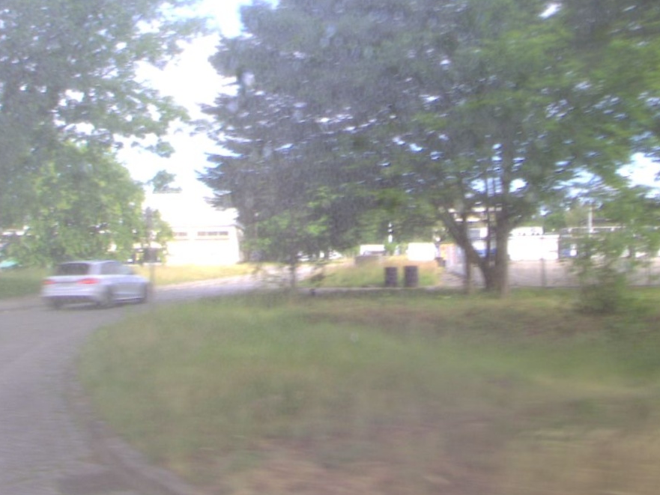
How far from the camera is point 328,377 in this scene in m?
7.02

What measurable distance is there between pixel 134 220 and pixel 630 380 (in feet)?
179

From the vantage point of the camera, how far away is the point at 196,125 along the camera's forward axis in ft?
94.2

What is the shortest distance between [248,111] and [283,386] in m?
14.2

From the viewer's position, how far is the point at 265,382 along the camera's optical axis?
7.16m

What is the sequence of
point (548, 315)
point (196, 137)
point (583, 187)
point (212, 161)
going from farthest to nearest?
point (196, 137) > point (212, 161) > point (583, 187) > point (548, 315)

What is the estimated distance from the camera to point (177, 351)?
961cm

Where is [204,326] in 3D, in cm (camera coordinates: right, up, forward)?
(-206, -126, 1205)

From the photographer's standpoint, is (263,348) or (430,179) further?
(430,179)

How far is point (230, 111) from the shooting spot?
2110cm

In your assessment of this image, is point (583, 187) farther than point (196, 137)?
No

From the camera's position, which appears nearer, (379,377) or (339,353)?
(379,377)

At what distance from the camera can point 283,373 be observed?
719 cm

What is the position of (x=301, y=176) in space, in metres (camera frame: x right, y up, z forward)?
(-0.72, 1.68, 18.32)

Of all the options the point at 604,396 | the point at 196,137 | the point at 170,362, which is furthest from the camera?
the point at 196,137

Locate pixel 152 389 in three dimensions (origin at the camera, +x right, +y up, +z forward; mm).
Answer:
(-1828, -1401, 7504)

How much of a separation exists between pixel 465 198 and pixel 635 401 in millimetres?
11108

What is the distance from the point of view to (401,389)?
6787 mm

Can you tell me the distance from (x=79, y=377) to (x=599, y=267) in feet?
30.2

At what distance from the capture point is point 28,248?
53.9 meters

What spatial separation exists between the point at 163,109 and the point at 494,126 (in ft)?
46.9

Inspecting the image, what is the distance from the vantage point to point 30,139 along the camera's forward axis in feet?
89.9

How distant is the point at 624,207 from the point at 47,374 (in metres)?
13.8
